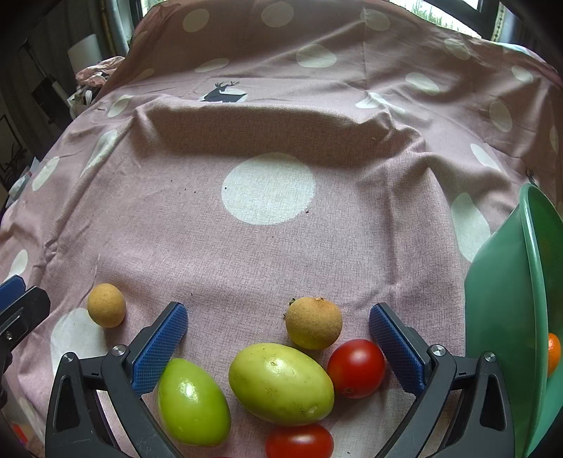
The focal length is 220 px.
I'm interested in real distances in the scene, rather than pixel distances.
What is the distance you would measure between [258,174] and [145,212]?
0.301 ft

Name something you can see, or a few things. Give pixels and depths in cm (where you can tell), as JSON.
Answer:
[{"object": "green bowl", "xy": [507, 317]}, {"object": "yellow-green oval fruit", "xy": [280, 383], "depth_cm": 6.6}, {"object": "tan round fruit", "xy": [313, 328], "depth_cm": 8.6}, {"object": "orange fruit", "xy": [553, 352]}, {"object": "red tomato", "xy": [356, 368], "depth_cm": 7.5}, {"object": "pink dotted cloth", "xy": [267, 233], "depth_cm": 13.4}]

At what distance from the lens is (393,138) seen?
0.476 ft

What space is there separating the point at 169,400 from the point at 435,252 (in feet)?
0.49

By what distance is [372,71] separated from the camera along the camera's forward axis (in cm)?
24.9

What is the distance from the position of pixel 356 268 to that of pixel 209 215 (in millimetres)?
101

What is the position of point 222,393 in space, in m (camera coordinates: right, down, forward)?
(-0.026, 0.068, 0.077)

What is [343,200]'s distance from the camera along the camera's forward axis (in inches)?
5.80

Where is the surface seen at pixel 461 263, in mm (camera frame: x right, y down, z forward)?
(136, 17, 121)

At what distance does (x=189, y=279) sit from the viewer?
0.12 m

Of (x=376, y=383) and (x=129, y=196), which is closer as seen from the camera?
(x=376, y=383)

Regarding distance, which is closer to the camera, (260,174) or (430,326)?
(430,326)

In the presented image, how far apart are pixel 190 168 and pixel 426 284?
0.614ft

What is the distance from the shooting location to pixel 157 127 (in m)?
0.17

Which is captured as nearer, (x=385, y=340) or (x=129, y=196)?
(x=385, y=340)

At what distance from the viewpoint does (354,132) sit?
0.15m

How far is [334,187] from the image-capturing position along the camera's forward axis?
153 millimetres

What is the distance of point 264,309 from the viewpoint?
111mm
